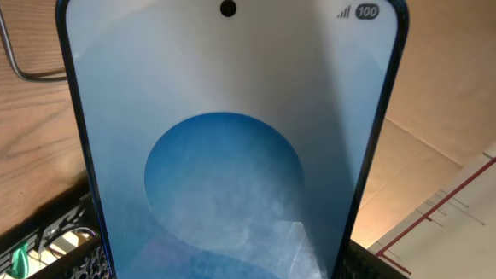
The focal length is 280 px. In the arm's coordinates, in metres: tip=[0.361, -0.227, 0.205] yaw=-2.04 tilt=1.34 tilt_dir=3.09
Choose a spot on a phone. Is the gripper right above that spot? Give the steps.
Phone: at (231, 90)
Going straight down, the gripper lands at: (222, 251)
Error right in the image ~ 0.044 m
Error up in the image ~ 0.027 m
Image right, in the arm's axes = (cos(yaw), sin(yaw)) = (cos(-2.04), sin(-2.04)) = (-0.452, -0.892)
Image up, in the arm's axes = (-sin(yaw), cos(yaw)) = (0.892, -0.452)
Move = error right * image right + error up * image up = 0.044 * (-0.452, -0.892) + 0.027 * (0.892, -0.452) = (0.004, -0.051) m
Target = tip + move = (0.361, -0.227) + (0.004, -0.051) = (0.365, -0.278) m
Length of the move = sqrt(0.004**2 + (-0.051)**2) = 0.051 m
Lined up (within 0.02 m)? 0.051 >= 0.02, so no
